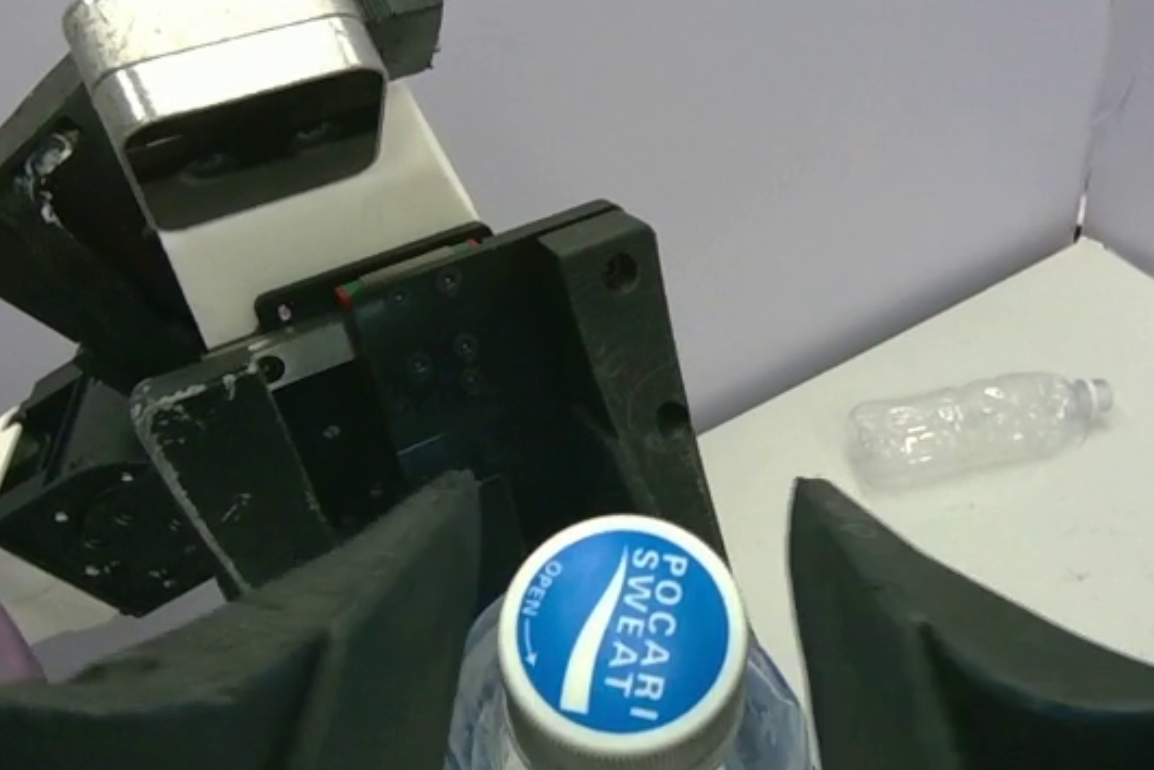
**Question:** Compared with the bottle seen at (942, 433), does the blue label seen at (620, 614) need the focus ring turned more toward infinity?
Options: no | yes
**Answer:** no

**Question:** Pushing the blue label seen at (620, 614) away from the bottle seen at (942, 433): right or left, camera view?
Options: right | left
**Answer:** left

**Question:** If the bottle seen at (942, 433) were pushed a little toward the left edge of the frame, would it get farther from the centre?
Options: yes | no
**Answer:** no

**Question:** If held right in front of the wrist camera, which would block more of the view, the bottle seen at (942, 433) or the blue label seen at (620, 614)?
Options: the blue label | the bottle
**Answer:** the bottle

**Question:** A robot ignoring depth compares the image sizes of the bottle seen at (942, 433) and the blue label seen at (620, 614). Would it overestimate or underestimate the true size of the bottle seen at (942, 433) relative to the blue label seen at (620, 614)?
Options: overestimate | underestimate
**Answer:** underestimate

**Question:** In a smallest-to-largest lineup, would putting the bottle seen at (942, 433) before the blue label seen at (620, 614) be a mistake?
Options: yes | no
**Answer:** yes

